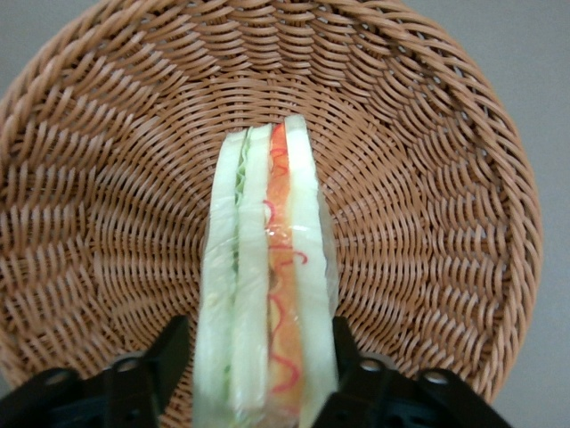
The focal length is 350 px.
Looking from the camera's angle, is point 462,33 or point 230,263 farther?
point 462,33

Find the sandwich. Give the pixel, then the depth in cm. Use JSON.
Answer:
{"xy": [267, 285], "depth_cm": 12.7}

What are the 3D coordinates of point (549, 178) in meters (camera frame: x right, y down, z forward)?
(0.173, -0.026, 0.228)

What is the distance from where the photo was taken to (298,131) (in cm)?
17.1

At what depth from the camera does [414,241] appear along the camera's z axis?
21.4 centimetres

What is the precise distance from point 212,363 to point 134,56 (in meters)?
0.154

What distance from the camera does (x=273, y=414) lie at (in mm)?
110

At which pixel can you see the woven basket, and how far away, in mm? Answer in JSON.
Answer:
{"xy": [116, 206], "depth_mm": 215}

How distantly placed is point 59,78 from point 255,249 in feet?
0.429

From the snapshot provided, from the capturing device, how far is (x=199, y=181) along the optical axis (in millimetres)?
213

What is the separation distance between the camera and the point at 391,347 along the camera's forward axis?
22.4 centimetres

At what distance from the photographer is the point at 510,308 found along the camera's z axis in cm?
17.4

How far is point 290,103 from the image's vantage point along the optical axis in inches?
8.06

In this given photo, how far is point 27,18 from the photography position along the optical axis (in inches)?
8.34

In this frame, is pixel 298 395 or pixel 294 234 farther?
pixel 294 234

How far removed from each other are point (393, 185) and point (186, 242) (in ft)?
0.434

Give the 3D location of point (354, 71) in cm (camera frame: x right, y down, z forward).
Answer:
(3.6, -7.9, 18.6)

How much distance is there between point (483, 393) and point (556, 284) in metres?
0.110

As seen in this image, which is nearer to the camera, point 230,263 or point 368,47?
point 230,263
